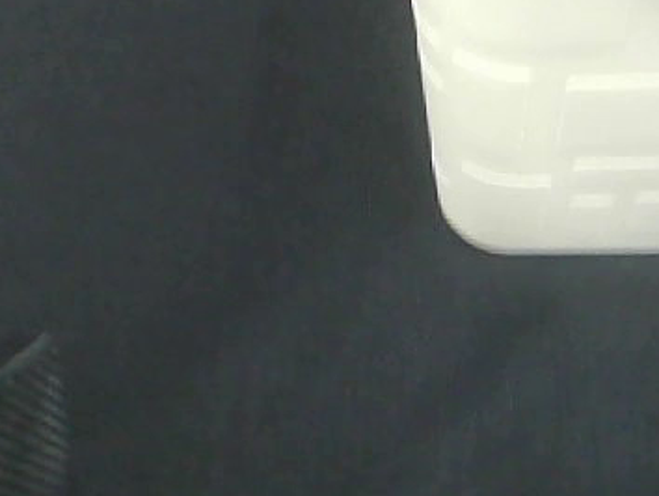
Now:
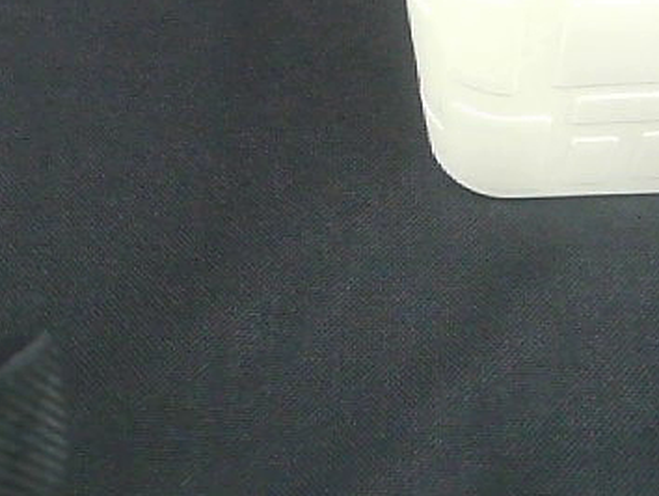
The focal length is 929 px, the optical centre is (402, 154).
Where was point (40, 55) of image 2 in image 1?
[78, 109]
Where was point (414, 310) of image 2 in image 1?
[421, 354]
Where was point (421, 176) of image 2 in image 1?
[430, 231]
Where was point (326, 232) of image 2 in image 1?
[341, 279]
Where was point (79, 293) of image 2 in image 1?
[110, 331]
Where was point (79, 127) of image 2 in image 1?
[113, 177]
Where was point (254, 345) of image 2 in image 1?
[271, 383]
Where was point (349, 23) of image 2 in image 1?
[365, 86]
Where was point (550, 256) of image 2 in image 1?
[548, 307]
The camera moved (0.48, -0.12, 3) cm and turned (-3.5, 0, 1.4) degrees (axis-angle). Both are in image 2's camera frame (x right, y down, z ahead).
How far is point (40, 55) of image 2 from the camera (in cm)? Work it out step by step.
Same point in image 1: (78, 109)
Lens distortion: small
Without the rotation = (78, 109) rotated by (3.5, 0, -1.4) degrees = (75, 60)
Parallax in x = 75 - 40 = 35 px
Pixels from centre = 75 - 402 = -327 px
Depth = (focal length * move right - pixels from centre * move ahead) / parallax = (929 * 0.48 - (-327) * 3) / 35 = (445.92 - (-981)) / 35 = 1426.92 / 35 = 40.8 cm
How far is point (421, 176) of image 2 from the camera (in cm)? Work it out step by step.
Same point in image 1: (430, 231)
Lens distortion: small
Without the rotation = (430, 231) rotated by (3.5, 0, -1.4) degrees = (431, 173)
Parallax in x = 431 - 421 = 10 px
Pixels from centre = 431 - 402 = 29 px
Depth = (focal length * move right - pixels from centre * move ahead) / parallax = (929 * 0.48 - 29 * 3) / 10 = (445.92 - 87) / 10 = 358.92 / 10 = 35.9 cm
